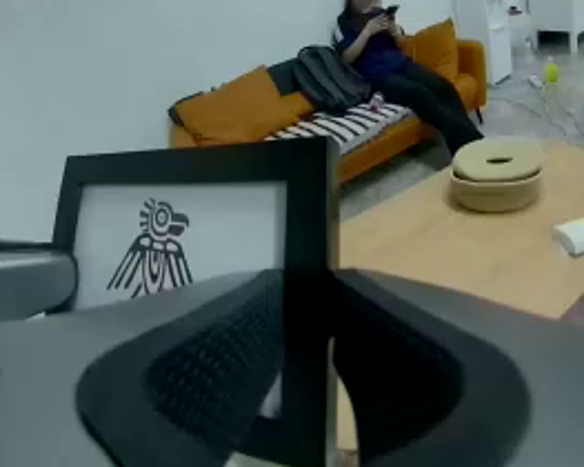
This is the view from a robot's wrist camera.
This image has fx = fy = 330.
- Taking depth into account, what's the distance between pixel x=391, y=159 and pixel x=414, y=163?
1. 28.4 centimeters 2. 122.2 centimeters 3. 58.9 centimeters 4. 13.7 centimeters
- 4
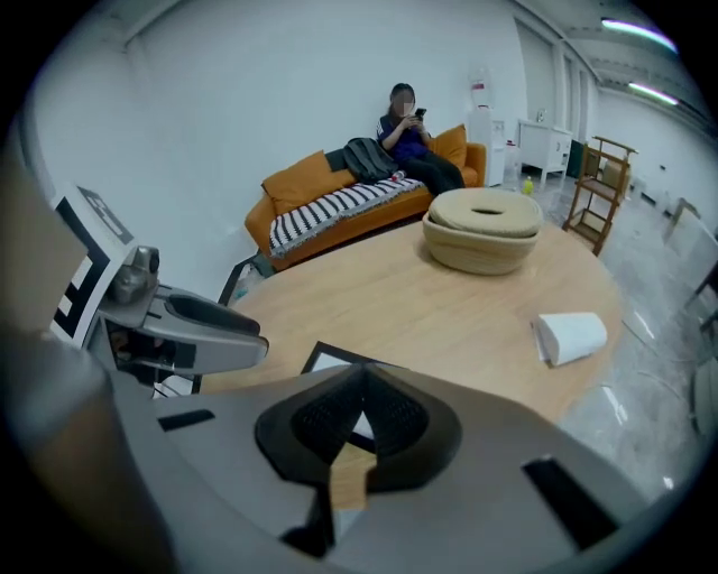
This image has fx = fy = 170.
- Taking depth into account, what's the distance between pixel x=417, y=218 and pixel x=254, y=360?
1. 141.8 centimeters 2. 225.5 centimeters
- 1
